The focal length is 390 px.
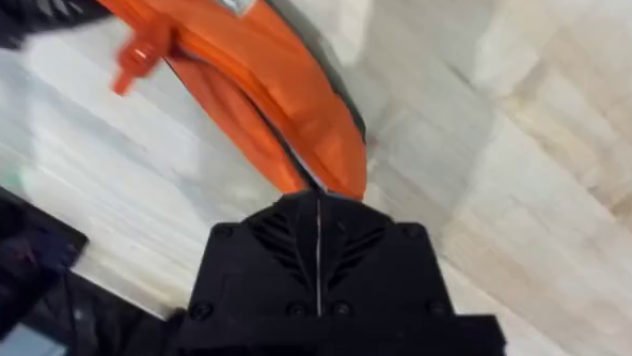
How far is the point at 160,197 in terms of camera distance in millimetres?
386

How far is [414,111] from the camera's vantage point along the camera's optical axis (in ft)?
1.010

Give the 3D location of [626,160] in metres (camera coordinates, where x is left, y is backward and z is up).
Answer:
(-0.245, -0.309, 0.014)

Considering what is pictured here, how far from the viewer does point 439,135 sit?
1.036 feet

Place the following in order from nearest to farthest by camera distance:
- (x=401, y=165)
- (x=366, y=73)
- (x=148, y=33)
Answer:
(x=148, y=33)
(x=366, y=73)
(x=401, y=165)

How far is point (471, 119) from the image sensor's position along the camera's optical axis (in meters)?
0.306

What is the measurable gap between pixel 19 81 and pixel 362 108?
0.968 ft

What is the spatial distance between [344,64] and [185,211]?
21.6 centimetres

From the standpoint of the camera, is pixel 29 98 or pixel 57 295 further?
pixel 57 295

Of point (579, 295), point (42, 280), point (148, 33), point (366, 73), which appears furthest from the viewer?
point (42, 280)

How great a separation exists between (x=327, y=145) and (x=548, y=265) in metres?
0.274

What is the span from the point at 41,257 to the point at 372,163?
380 millimetres

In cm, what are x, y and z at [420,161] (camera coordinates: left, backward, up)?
(-8.8, -33.1, 1.4)

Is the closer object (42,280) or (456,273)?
(456,273)

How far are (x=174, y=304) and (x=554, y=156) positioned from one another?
433 millimetres

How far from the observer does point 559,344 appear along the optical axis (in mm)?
433

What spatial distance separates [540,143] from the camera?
12.19 inches

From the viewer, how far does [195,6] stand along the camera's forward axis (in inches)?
8.12

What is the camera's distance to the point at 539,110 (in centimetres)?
29.6

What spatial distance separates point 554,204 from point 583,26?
5.85 inches

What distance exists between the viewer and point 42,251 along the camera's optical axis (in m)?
0.429

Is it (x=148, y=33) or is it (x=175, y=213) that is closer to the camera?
(x=148, y=33)

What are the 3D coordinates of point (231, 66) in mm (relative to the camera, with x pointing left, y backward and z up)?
(44, -203, 58)
